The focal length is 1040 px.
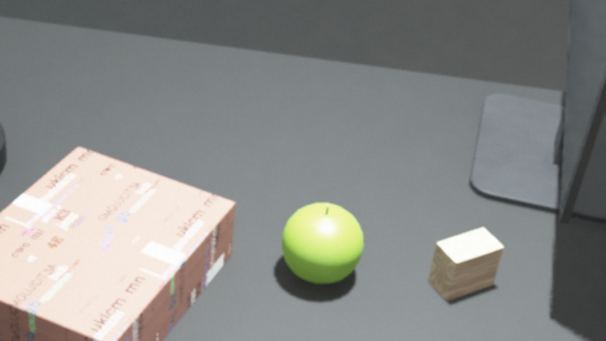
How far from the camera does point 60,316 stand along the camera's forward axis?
0.836m

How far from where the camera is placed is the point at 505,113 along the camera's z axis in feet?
4.155

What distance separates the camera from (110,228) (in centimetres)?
93.0

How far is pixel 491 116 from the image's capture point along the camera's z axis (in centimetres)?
125.8

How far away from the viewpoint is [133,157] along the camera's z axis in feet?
3.718

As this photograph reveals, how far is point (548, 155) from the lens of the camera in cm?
120.0

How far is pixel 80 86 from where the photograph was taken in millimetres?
1236

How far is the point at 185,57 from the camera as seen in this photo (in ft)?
4.317

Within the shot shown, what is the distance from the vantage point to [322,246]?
0.951 metres

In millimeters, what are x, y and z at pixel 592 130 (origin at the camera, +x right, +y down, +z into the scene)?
(246, -34, 878)
